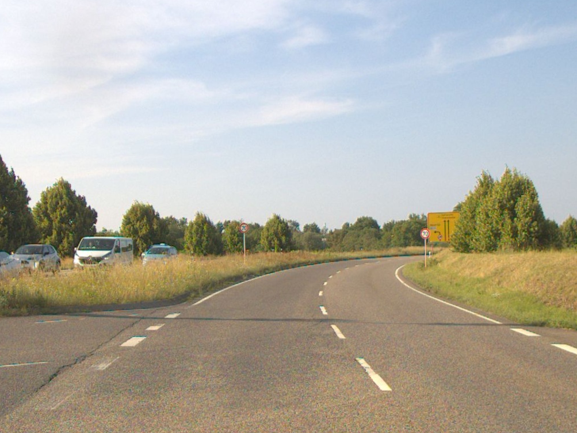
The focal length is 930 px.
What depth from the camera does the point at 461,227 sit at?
69.2m

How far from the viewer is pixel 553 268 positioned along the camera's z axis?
92.6 feet

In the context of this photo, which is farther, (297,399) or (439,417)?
(297,399)

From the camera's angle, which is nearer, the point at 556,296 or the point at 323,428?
the point at 323,428

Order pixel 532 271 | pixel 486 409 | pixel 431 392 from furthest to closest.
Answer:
1. pixel 532 271
2. pixel 431 392
3. pixel 486 409

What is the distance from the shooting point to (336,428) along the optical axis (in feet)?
26.4

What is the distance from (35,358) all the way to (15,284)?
8.42 metres

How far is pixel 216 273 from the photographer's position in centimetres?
3998

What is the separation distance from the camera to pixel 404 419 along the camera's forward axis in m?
8.64

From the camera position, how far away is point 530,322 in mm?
20609

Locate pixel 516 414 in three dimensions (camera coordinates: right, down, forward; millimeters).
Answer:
(2157, 1786, 8867)

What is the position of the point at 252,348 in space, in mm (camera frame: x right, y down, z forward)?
(-576, 1986, 14607)

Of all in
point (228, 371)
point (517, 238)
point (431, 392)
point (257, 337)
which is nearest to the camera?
point (431, 392)

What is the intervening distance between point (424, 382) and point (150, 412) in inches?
150

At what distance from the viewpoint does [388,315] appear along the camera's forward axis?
2206 cm

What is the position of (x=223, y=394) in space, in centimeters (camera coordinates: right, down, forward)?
(-69, 180, 983)

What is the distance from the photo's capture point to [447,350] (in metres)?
14.7

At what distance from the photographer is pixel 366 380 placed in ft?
36.4

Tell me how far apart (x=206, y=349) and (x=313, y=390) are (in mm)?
4625

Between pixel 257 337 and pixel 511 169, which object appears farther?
pixel 511 169

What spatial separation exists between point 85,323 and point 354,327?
5392mm

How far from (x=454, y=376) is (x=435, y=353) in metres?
2.35

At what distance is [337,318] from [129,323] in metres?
4.90
